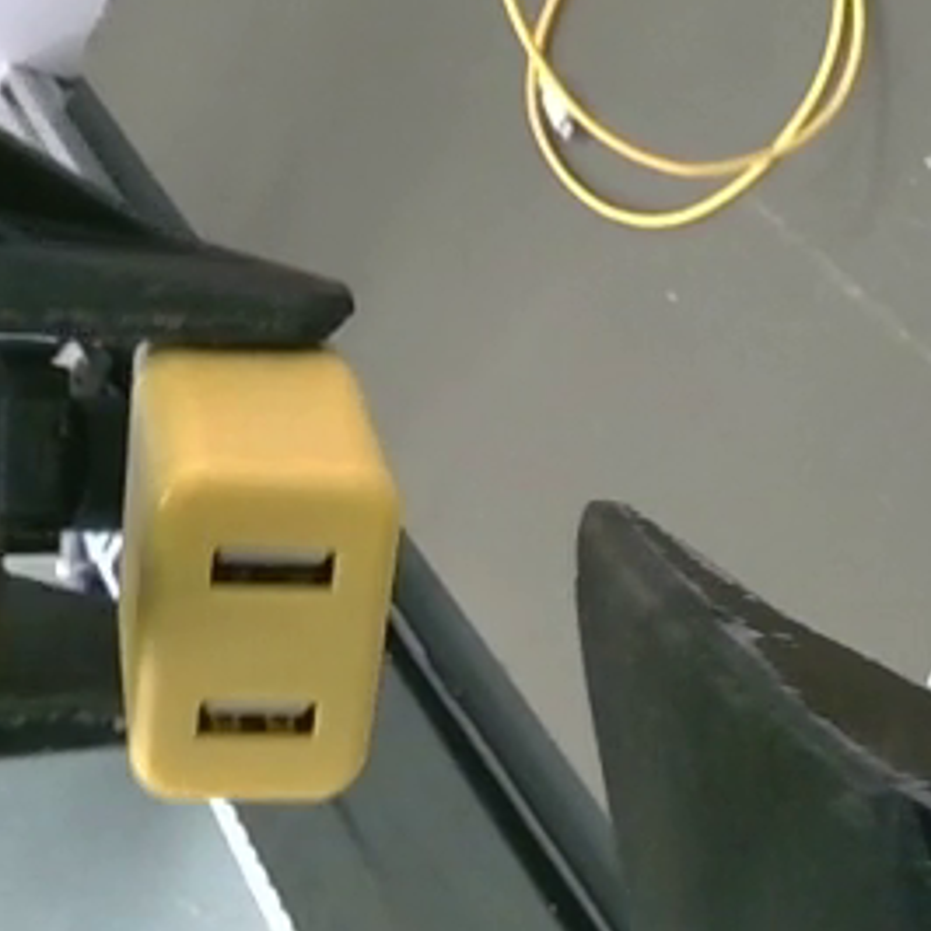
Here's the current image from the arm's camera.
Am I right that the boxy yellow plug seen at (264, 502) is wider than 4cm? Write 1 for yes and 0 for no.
0

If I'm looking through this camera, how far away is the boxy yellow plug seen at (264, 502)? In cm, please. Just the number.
13.6

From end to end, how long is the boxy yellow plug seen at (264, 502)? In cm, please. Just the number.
4.9

